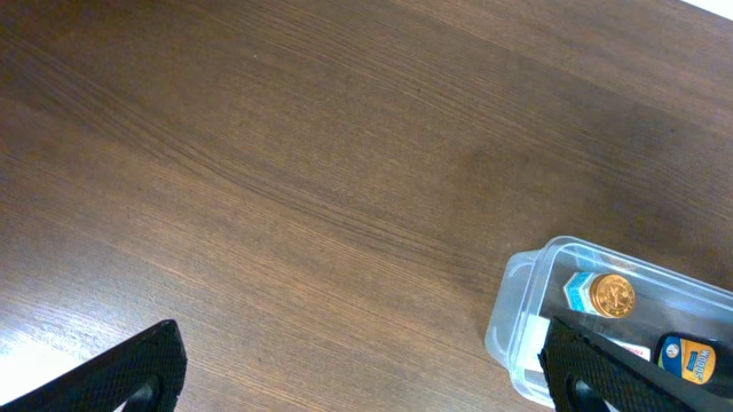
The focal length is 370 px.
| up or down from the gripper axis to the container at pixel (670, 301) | Down. |
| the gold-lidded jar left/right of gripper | Right. |
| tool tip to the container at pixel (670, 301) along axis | 0.24 m. |
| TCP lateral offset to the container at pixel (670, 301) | Right by 0.33 m. |
